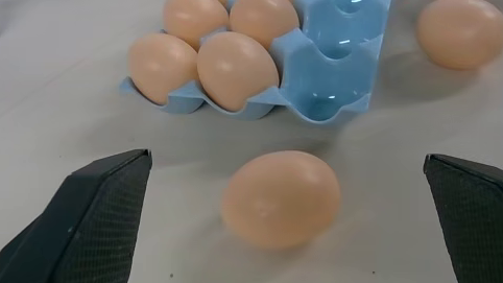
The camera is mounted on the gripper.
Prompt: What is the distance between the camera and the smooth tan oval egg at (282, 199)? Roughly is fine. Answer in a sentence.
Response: The smooth tan oval egg at (282, 199) is at a depth of 156 millimeters.

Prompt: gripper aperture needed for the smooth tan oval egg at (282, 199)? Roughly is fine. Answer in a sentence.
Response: Width-wise, the smooth tan oval egg at (282, 199) comes in at 45 millimeters.

